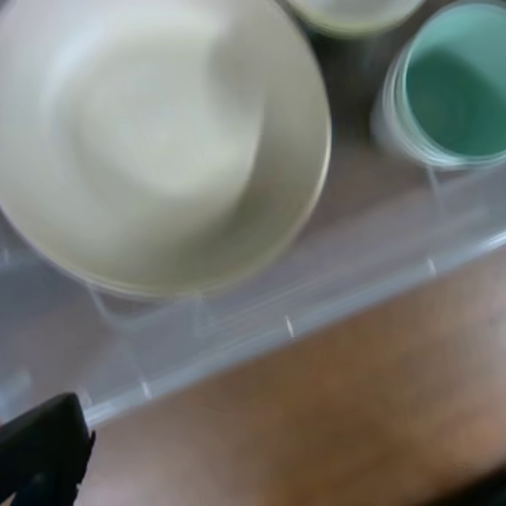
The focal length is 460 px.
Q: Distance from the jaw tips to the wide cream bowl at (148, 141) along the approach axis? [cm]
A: 24.3
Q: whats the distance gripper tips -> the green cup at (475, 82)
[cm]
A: 26.4
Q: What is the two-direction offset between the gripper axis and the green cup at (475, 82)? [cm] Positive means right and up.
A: 10.5, 4.3
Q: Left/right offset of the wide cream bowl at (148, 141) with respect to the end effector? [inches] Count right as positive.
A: -4.4
